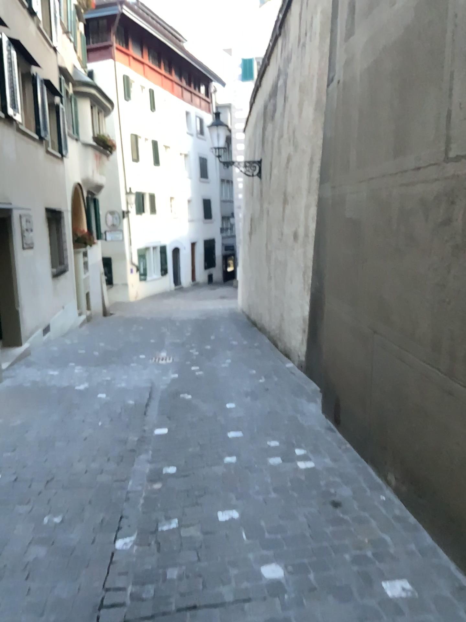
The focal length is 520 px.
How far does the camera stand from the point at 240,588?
207 centimetres

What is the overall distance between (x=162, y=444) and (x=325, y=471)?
4.05 ft

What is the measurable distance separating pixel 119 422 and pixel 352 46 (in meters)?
3.33

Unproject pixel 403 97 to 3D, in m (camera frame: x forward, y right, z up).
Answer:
(2.64, 0.87, 1.05)

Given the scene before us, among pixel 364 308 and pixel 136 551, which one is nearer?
pixel 136 551

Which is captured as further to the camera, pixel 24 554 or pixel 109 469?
pixel 109 469

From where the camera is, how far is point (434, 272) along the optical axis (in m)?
2.32

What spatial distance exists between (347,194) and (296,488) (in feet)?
6.43

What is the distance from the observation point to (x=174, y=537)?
249cm

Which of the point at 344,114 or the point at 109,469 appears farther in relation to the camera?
the point at 344,114

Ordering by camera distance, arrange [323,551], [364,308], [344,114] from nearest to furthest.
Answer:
[323,551] < [364,308] < [344,114]

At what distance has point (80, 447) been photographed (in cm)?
374

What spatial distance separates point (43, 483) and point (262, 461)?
4.42 ft

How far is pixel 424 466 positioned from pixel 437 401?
36 centimetres

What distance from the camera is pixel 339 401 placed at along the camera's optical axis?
3.91 meters

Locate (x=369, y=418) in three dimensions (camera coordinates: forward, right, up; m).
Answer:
(3.24, 0.85, -0.71)

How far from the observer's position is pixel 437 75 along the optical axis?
2254 mm

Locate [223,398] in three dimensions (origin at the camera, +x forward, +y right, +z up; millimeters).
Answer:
(4859, -81, -877)

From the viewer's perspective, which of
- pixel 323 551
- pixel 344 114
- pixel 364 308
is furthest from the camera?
pixel 344 114

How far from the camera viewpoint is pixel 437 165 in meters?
2.27

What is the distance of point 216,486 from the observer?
10.0 ft

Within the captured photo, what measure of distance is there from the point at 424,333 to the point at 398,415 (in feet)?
1.85

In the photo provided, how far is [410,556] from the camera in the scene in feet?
7.27
